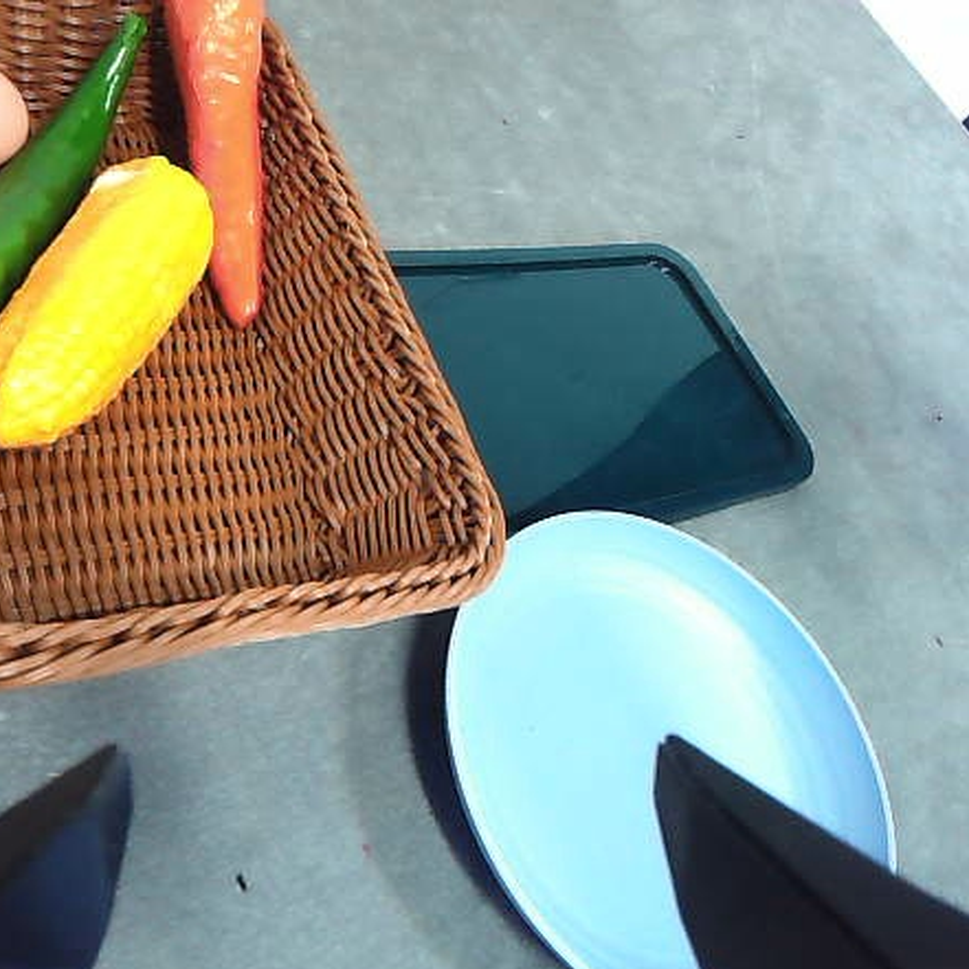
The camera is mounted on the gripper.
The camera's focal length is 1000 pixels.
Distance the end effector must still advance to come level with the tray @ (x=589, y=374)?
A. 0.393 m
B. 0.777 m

A

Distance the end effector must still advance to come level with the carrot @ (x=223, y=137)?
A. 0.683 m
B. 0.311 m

B

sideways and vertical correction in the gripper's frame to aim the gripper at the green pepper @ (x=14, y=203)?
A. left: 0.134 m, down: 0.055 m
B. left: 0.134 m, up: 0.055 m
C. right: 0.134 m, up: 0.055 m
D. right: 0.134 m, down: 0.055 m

B

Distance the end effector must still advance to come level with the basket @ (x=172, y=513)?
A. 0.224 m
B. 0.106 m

A

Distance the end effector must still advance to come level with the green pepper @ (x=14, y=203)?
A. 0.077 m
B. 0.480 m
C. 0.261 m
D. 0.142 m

C

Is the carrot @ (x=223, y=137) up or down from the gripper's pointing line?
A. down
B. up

B

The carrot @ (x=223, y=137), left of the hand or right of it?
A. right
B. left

B

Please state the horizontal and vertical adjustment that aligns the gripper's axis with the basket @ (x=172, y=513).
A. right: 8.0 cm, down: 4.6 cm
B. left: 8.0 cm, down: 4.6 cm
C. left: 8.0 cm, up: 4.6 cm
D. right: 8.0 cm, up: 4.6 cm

B

